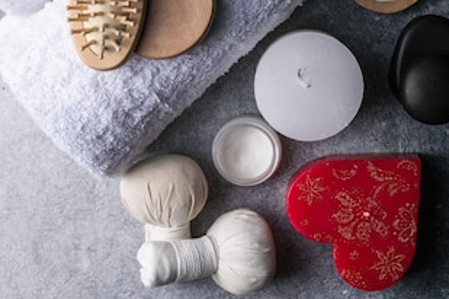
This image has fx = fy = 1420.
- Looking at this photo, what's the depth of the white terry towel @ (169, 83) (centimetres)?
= 93.0
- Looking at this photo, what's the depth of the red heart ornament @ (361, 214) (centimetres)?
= 95.9
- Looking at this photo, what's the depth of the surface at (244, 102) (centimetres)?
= 99.6
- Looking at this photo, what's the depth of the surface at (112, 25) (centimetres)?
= 89.5
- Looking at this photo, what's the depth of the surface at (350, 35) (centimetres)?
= 98.7
